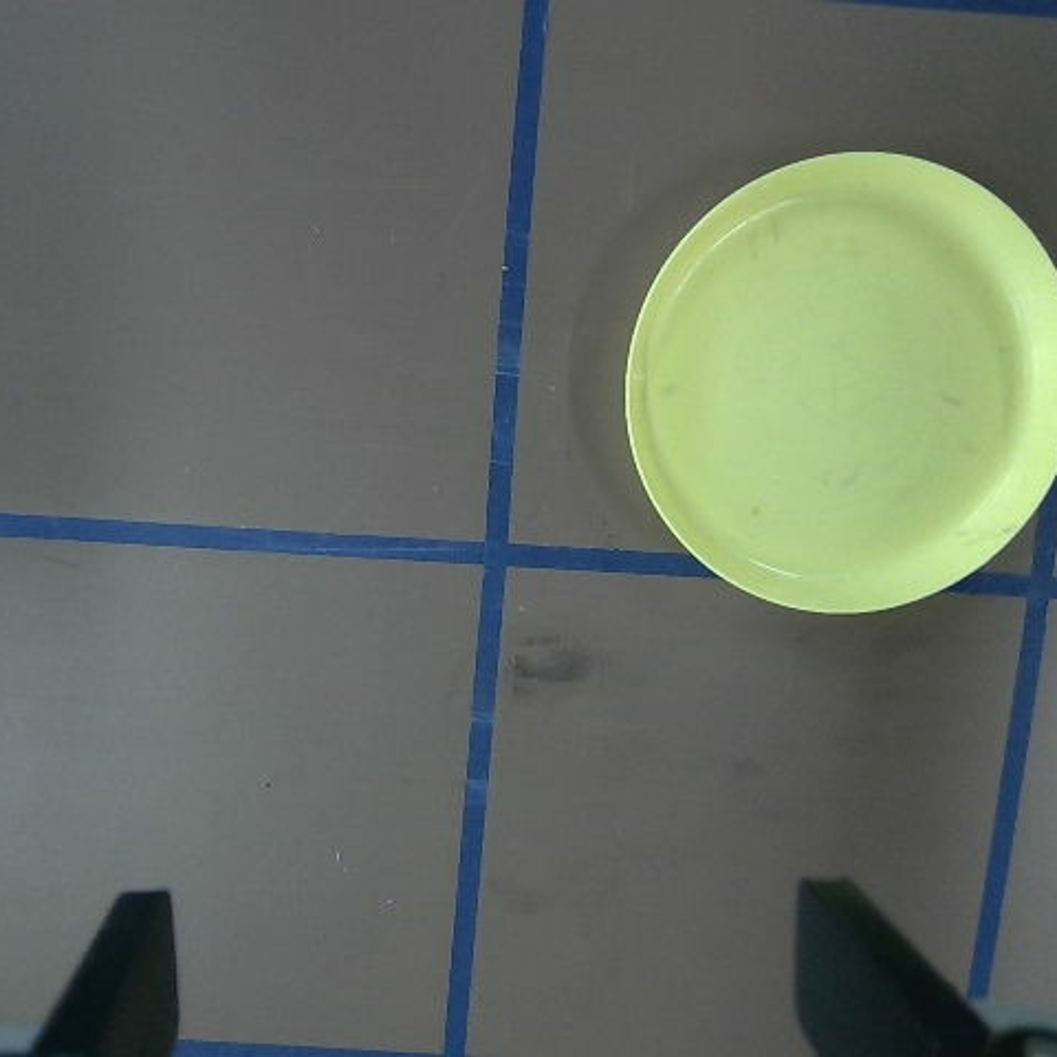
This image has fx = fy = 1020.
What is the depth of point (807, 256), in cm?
41.9
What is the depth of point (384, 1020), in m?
0.465
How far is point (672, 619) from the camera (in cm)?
44.2
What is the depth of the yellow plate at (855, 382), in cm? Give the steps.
True size ≈ 18.6 cm
Edge pixels: (853, 153), (853, 613)
Size in the image = 613 - 153 = 460 px
Depth = focal length · true size / size in the image = 1020 · 18.6 / 460 = 41.2 cm
